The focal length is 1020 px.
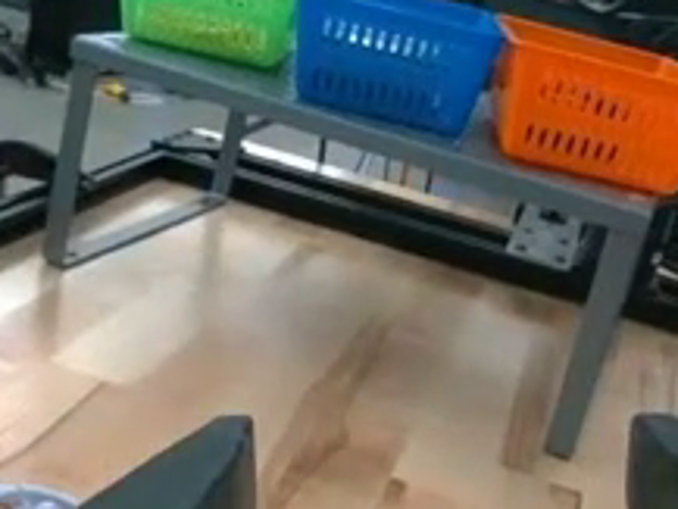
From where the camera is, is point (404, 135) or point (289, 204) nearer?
point (404, 135)

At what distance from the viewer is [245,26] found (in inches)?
22.61

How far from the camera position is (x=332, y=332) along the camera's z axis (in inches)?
23.81

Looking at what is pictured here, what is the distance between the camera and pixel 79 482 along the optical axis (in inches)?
15.98

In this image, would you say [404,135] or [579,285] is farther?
[579,285]

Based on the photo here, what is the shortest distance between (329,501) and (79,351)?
0.528ft

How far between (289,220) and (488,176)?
31.4cm

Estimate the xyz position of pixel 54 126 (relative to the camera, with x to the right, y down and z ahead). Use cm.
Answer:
(-114.1, -51.4, 410.0)

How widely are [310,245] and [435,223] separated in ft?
0.372

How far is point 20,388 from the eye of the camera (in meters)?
0.464

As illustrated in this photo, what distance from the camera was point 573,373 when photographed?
510 millimetres

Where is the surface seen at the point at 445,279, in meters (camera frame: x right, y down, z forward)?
(0.077, 0.018, 0.733)

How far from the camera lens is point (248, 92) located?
53.2 centimetres

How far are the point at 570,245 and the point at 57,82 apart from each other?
173.83 inches

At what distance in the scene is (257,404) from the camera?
1.641 ft

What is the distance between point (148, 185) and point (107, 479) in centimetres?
40.1

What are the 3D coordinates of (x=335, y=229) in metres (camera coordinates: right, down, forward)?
(-0.002, -0.019, 0.789)

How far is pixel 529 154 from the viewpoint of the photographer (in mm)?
516

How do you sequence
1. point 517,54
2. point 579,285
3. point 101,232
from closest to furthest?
point 517,54
point 101,232
point 579,285

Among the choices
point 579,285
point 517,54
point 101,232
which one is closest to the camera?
point 517,54

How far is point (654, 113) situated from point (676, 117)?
0.035 feet

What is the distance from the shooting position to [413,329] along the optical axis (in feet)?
2.091
